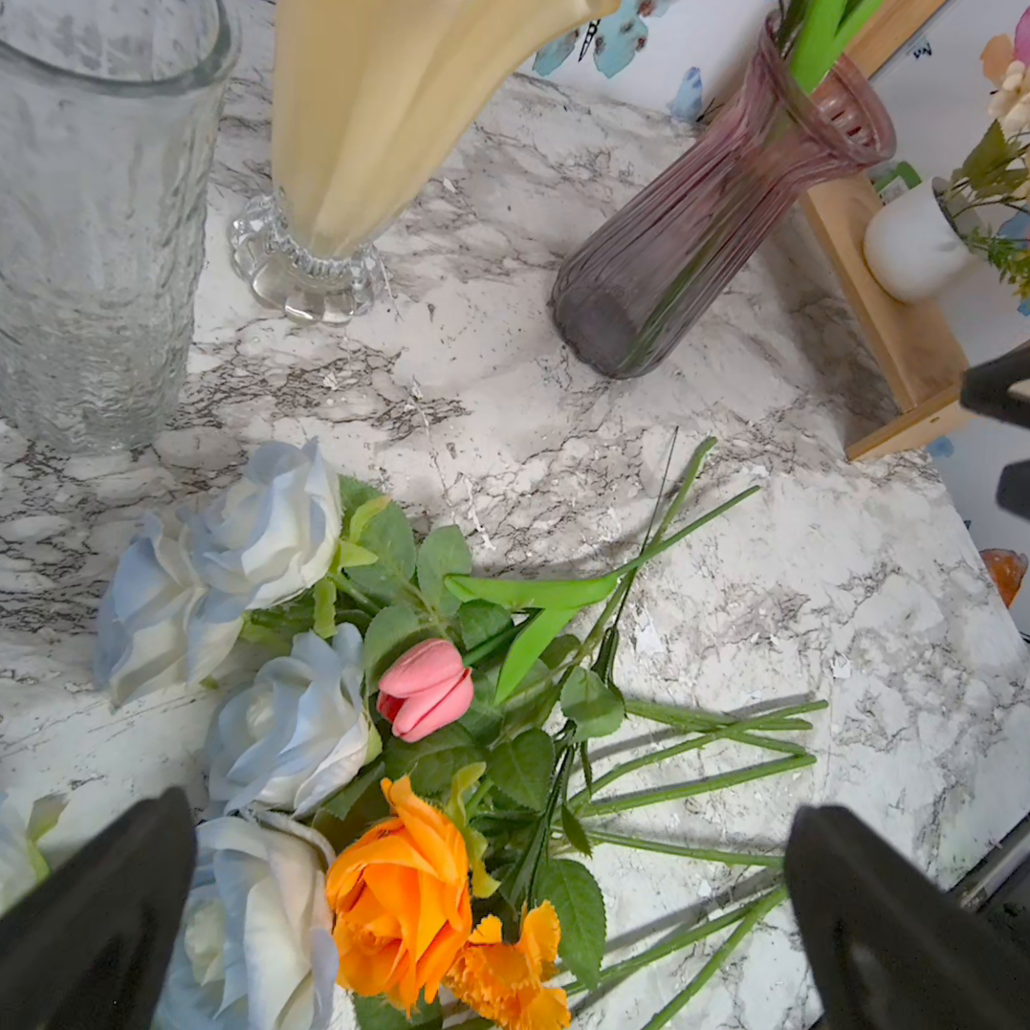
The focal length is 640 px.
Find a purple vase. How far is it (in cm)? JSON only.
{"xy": [642, 279], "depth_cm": 40.7}
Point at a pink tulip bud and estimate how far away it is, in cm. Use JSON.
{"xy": [425, 690], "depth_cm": 26.2}
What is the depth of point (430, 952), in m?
0.22
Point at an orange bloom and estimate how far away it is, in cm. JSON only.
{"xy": [399, 893], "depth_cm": 21.8}
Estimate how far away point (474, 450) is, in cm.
40.6
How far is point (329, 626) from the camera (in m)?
0.26
